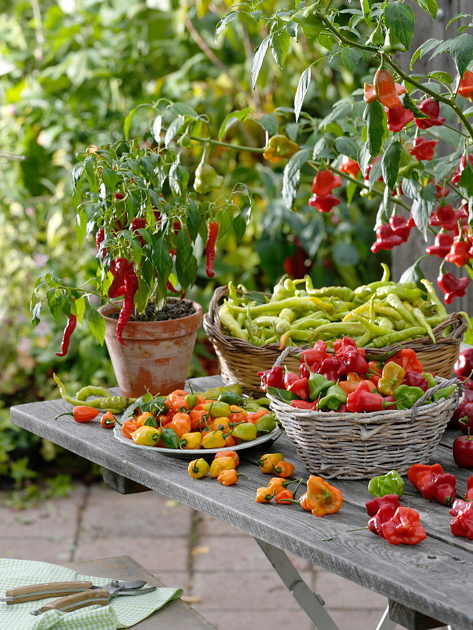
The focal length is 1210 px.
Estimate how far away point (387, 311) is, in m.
1.975
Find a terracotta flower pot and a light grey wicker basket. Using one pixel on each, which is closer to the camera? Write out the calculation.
Terracotta flower pot: at (152, 352), depth ≈ 197.0 cm
Light grey wicker basket: at (365, 434), depth ≈ 163.2 cm
Depths: 163.2 < 197.0
Closer to the camera: light grey wicker basket
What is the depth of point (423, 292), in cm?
208.2
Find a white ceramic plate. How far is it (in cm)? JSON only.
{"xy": [194, 451], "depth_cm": 173.6}
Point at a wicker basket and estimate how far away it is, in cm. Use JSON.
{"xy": [265, 357], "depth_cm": 195.2}
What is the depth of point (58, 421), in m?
1.945
